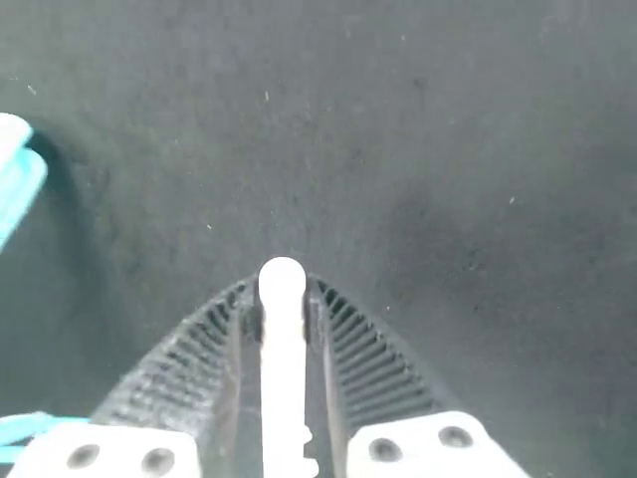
Question: How far into the scene is the surface at x=129, y=284, counting from the camera? Roughly is fine.
Answer: Around 21 cm.

Question: I'd like the distance from the camera to the surface at x=61, y=166. Roughly is fine.
Answer: Around 22 cm.

Question: What's the distance to the surface at x=18, y=174 from the camera position? Roughly is fine.
Answer: Around 21 cm.

Question: what depth is the surface at x=527, y=194 at
Roughly is fine.
Answer: Around 21 cm.

Question: Give the depth of the surface at x=421, y=61 relative to the camera. Roughly is fine.
Answer: Around 22 cm.

Question: Based on this photo, what's the distance between the surface at x=18, y=174 and the surface at x=368, y=102? Roughly is fine.
Answer: Around 17 cm.

Question: What is the true 3D distance from the surface at x=527, y=194 to the surface at x=421, y=61? Roughly is fine.
Answer: Around 8 cm.

Question: Can you tell how far the surface at x=533, y=296 is from the camera? Roughly is fine.
Answer: Around 20 cm.

